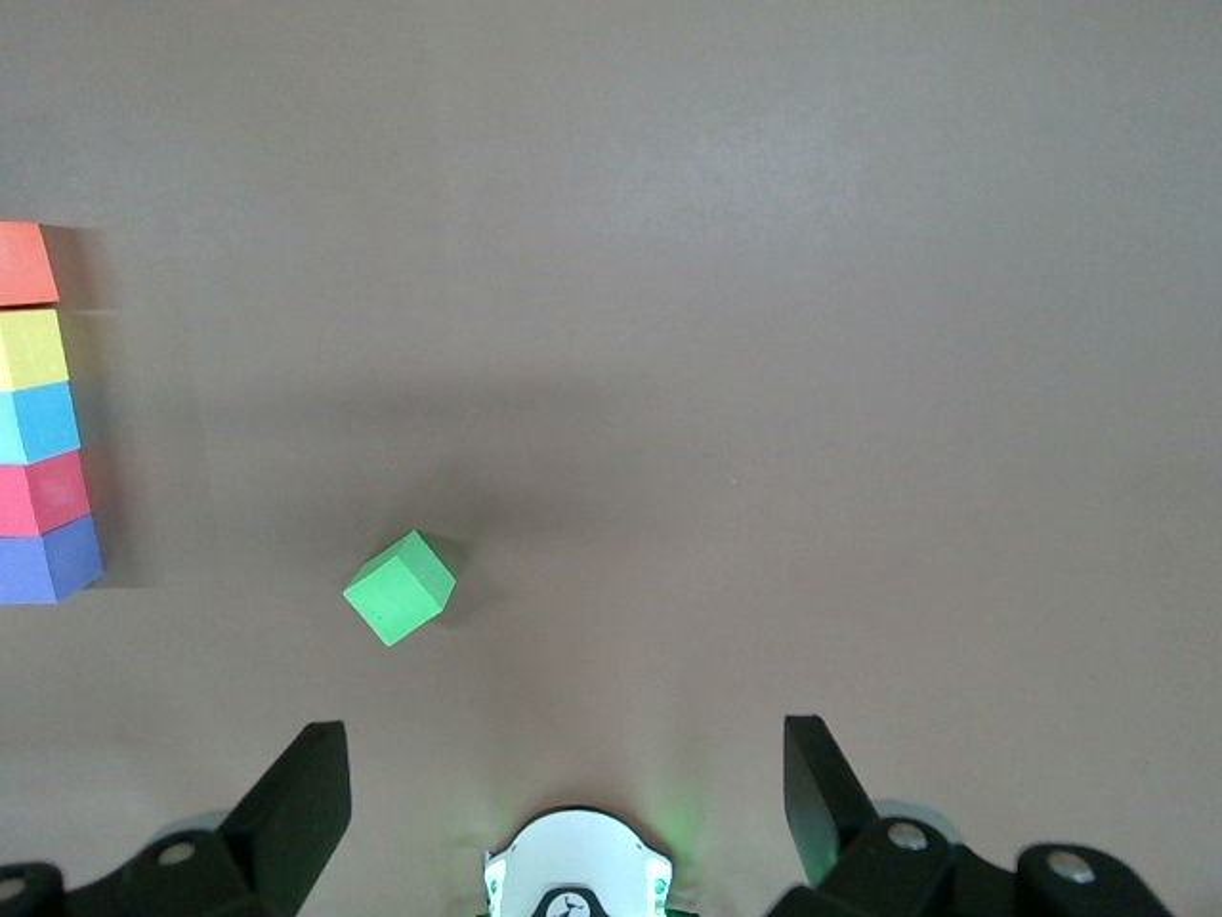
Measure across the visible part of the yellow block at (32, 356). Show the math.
True size ~ 6.1 cm
Endpoints: (30, 310), (34, 387)
Size in pixels = sqrt((34 - 30)**2 + (387 - 310)**2) = 77 px
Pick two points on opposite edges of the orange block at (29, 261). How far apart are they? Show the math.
True size ~ 6.3 cm
Endpoints: (29, 224), (29, 304)
Size in pixels = 304 - 224 = 80 px
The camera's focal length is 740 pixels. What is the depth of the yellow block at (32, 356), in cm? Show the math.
Distance from the camera = focal length * true size / size in pixels = 740 * 6.1 / 77 = 58.6 cm
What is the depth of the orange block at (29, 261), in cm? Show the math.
Distance from the camera = focal length * true size / size in pixels = 740 * 6.3 / 80 = 58.3 cm
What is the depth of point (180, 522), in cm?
65.8
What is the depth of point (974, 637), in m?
0.685
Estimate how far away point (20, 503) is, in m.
0.589
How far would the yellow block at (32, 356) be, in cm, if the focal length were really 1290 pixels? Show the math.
Distance from the camera = focal length * true size / size in pixels = 1290 * 6.1 / 77 = 102.2 cm
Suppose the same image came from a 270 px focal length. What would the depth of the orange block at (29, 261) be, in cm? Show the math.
Distance from the camera = focal length * true size / size in pixels = 270 * 6.3 / 80 = 21.3 cm
